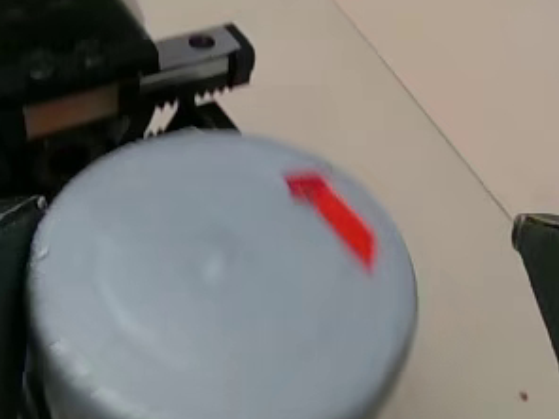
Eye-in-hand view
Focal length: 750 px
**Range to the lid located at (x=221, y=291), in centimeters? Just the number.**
8.9

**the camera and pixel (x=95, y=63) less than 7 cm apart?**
No

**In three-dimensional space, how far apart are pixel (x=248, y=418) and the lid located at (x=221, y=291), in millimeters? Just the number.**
16

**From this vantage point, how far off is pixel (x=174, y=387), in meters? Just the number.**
0.081

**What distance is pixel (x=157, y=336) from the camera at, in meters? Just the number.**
0.084

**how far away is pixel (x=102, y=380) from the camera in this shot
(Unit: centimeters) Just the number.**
7.9

